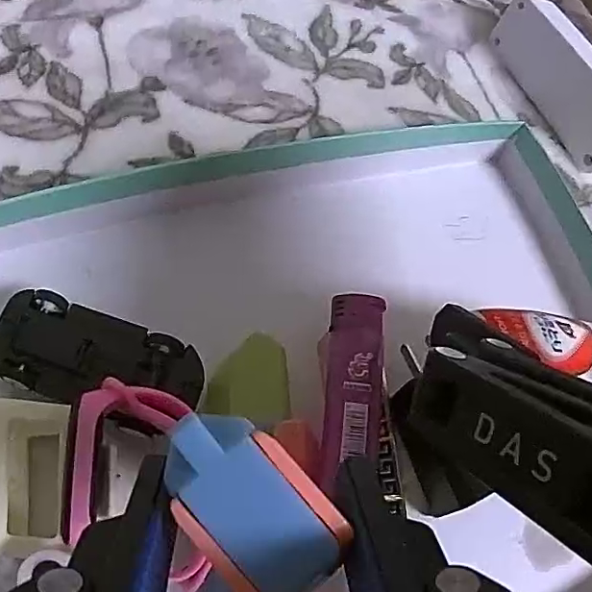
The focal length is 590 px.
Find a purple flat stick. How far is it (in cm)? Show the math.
Location: (350, 374)
Endpoints: (323, 390), (384, 393)
Apparent span = √((384 - 323)² + (393 - 390)²) = 61 px
Physical span ≈ 2.1 cm
Depth = focal length × physical span / apparent span = 590 × 2.1 / 61 = 20.3 cm
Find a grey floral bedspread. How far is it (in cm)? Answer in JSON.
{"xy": [61, 66], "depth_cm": 26.7}
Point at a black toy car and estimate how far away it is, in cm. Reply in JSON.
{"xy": [90, 350], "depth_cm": 18.8}
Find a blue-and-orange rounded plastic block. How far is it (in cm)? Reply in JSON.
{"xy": [254, 508], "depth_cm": 9.7}
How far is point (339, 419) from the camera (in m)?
0.192
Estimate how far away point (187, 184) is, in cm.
22.9
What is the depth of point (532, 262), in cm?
26.3
